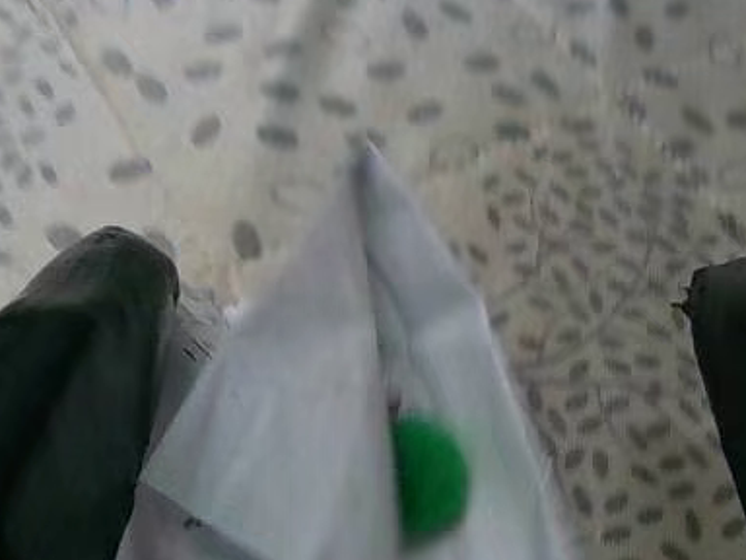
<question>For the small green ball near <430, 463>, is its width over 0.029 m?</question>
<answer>No</answer>
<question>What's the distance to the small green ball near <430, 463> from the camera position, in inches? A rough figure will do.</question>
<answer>Maybe 5 in.</answer>
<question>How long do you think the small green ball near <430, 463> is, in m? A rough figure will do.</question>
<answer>Somewhere around 0.02 m.</answer>
